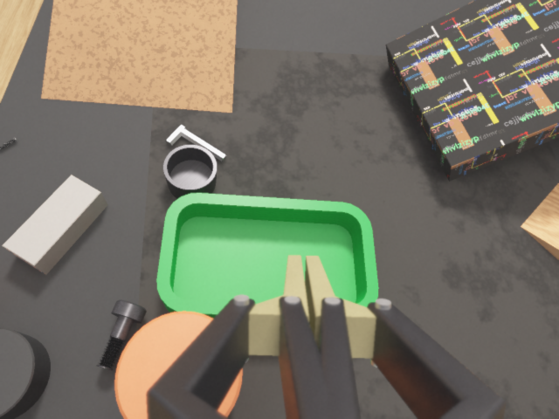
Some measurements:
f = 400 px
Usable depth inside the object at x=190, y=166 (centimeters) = 1.6 centimetres
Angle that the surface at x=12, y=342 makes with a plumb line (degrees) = 90 degrees
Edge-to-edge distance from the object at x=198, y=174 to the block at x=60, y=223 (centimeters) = 4.2 centimetres
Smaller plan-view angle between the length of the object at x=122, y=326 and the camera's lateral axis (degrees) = 75 degrees
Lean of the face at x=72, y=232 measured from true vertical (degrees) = 0 degrees
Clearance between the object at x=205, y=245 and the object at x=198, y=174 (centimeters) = 0.7 centimetres
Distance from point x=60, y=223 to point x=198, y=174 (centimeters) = 9.6 centimetres
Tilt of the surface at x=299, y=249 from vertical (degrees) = 90 degrees
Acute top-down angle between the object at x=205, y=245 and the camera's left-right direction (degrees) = 0 degrees
